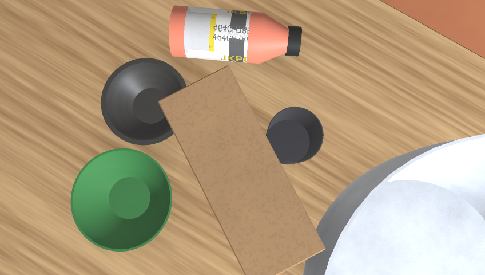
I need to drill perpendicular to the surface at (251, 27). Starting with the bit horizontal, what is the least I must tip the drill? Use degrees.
~89°
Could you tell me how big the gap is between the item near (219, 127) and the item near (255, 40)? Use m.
~0.049m
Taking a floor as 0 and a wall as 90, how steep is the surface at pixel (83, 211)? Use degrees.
~49°
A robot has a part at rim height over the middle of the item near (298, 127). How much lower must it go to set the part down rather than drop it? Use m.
~0.064m
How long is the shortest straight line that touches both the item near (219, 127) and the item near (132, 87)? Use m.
~0.010m
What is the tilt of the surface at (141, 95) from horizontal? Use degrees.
~0°
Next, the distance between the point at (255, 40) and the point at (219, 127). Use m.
~0.163m
